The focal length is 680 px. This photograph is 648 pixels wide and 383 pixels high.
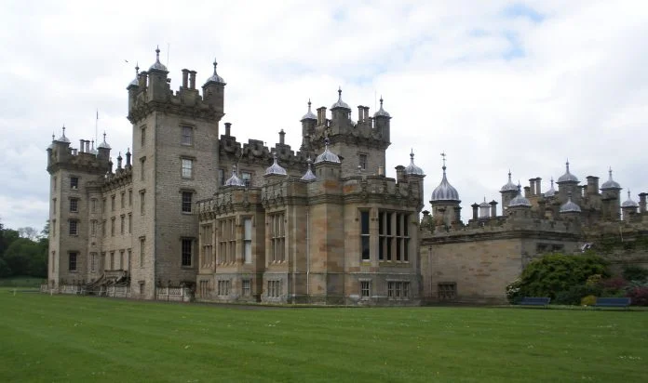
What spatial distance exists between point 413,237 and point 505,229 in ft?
23.7

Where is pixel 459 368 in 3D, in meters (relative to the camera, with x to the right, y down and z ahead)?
(2.37, 3.11, 11.95)

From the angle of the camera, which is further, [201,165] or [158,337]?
[201,165]

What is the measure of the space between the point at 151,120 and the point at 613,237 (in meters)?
31.5

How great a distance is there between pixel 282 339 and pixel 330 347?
185 cm

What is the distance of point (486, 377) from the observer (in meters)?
11.1

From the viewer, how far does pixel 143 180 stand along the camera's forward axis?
49.7m

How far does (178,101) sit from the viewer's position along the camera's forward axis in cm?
4862

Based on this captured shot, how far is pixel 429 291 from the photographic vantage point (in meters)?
47.3

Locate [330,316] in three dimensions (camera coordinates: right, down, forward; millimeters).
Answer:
(246, 4414, 24031)

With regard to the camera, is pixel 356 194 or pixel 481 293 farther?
pixel 481 293

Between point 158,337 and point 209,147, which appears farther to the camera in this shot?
point 209,147

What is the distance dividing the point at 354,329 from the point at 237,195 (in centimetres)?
2287

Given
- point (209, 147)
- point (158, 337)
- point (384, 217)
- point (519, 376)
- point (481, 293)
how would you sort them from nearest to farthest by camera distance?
point (519, 376), point (158, 337), point (384, 217), point (481, 293), point (209, 147)

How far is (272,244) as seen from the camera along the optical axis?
38.7 m

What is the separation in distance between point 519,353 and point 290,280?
2335 cm

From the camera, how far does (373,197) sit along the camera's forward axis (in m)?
35.5

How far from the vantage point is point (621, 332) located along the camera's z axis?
17.5 metres

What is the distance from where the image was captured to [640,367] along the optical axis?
12062mm

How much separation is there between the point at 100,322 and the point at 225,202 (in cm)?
2044

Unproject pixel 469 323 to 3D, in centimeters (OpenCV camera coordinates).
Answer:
(441, 399, 2062)

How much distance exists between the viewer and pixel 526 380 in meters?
10.9

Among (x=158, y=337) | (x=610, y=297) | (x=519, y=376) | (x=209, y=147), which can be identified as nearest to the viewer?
(x=519, y=376)
